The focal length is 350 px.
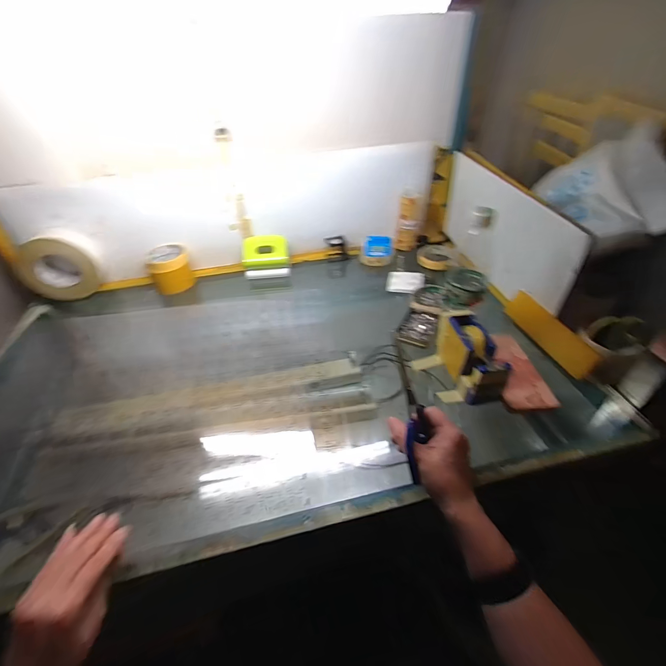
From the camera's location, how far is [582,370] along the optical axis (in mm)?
583

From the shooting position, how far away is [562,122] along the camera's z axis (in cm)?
74.2

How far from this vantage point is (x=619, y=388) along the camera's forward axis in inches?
21.41

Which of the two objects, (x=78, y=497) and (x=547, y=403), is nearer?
(x=547, y=403)

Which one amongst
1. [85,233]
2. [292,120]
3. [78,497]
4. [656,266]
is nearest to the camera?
[656,266]

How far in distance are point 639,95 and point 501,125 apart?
32.3 cm

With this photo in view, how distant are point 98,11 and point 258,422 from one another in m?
0.780

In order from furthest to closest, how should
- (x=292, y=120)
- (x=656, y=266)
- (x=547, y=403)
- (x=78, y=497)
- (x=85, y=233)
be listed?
(x=292, y=120)
(x=85, y=233)
(x=78, y=497)
(x=656, y=266)
(x=547, y=403)

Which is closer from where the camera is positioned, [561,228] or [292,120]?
[561,228]

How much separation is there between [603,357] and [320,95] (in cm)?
78.8

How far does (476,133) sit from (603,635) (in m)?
1.218

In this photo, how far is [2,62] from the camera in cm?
58.4

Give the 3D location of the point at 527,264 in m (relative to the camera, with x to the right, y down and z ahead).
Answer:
(0.353, -0.124, 0.638)

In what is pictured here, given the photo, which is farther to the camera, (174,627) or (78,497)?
(78,497)

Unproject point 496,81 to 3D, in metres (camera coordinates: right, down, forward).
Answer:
(0.407, -0.626, 0.877)

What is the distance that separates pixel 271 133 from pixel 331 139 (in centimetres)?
14.7

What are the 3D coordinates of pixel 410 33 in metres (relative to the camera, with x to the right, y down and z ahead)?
(0.159, -0.612, 0.721)

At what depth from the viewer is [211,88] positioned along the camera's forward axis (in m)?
0.781

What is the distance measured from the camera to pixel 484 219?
0.500 meters

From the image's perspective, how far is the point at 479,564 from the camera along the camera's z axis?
379 mm

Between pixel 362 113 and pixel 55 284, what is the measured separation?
30.89 inches

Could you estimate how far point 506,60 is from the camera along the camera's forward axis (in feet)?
2.753

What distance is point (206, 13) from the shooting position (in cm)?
70.3
